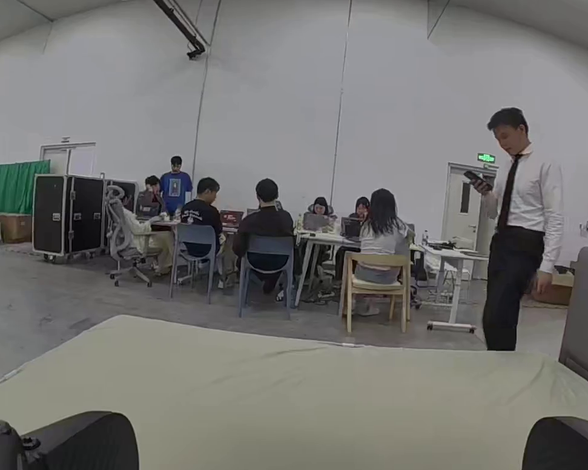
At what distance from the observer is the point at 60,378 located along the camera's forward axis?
0.845 m

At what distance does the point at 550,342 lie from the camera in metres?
2.648

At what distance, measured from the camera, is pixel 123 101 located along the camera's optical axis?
246.52 inches

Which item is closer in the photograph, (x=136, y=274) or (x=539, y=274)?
(x=539, y=274)

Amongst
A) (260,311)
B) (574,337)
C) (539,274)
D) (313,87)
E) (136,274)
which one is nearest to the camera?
(574,337)

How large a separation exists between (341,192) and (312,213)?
1.307 m

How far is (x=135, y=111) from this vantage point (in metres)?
6.253

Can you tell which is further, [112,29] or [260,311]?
[112,29]

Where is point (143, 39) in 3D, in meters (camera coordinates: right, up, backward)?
(-3.253, 4.110, -6.131)

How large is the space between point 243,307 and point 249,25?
5419mm

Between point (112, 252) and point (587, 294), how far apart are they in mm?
4276

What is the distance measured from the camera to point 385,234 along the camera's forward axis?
286.8 centimetres

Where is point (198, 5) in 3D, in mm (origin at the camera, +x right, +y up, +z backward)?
(-2059, 4690, -5956)

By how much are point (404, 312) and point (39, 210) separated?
16.991 ft

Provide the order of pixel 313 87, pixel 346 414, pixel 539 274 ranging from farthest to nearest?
pixel 313 87, pixel 539 274, pixel 346 414

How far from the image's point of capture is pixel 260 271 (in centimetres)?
315.7

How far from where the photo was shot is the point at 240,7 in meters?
5.898

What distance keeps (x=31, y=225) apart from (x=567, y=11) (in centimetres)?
1162.8

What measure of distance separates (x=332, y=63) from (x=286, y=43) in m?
0.980

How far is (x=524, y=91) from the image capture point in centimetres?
543.2

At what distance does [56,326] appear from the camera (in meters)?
2.331

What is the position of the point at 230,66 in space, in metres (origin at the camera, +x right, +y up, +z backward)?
(-1.256, 3.173, -6.002)

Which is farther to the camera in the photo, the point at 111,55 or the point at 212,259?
the point at 111,55
